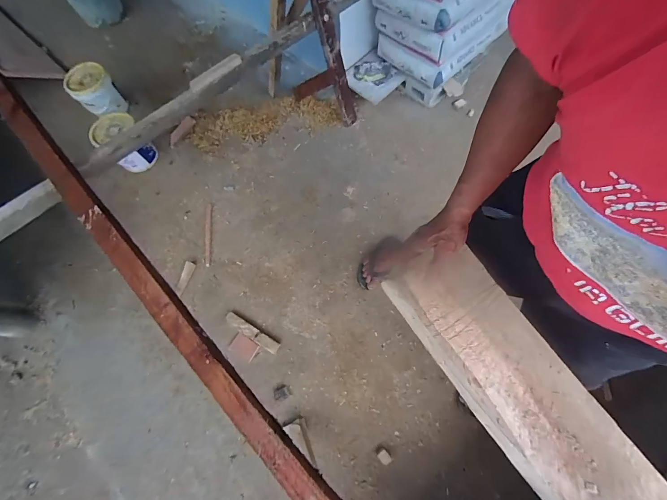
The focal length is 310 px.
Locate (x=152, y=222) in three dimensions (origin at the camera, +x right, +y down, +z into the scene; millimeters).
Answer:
(-807, -121, 1358)

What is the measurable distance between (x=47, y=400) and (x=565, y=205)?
1.683 meters

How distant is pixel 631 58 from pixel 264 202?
4.339 feet

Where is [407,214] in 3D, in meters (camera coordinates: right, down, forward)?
(0.318, -0.153, 1.306)

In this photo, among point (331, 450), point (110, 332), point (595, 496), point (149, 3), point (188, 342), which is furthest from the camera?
point (149, 3)

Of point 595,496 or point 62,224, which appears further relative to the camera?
point 62,224

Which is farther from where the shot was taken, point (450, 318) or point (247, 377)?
point (247, 377)

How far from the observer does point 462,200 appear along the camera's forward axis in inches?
17.44

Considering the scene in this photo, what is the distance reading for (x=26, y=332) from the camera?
45.94 inches

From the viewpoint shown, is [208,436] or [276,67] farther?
[276,67]

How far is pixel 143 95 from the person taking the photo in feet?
5.409

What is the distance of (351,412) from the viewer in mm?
1069

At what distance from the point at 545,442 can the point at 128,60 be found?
7.590ft

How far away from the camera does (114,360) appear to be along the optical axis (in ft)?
3.922

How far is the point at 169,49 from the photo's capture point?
5.723 feet

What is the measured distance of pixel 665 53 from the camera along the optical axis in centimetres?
13.8

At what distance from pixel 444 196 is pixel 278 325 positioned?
0.866 m

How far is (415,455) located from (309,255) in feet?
2.640

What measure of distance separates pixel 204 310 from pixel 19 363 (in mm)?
767

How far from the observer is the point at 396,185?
1.355 metres

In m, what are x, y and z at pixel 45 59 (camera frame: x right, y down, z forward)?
(-1.587, -1.047, 1.679)

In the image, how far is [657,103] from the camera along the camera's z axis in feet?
0.495

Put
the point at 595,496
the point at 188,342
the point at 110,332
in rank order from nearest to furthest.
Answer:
the point at 595,496
the point at 188,342
the point at 110,332
